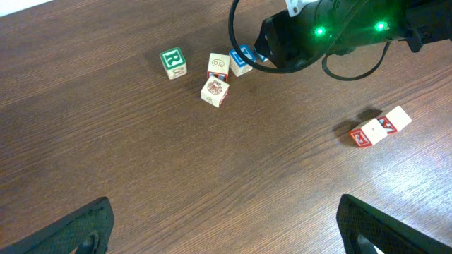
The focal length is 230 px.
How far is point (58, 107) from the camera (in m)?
0.328
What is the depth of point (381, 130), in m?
0.329
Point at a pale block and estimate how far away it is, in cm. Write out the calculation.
Pixel: (215, 89)
Endpoints: (208, 102), (220, 80)
Apparent span = sqrt((220 - 208)^2 + (102 - 80)^2) = 25 px
Actual span: about 3.7 cm
Depth = focal length * actual span / apparent span = 230 * 3.7 / 25 = 34.0 cm
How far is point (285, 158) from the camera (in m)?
0.339
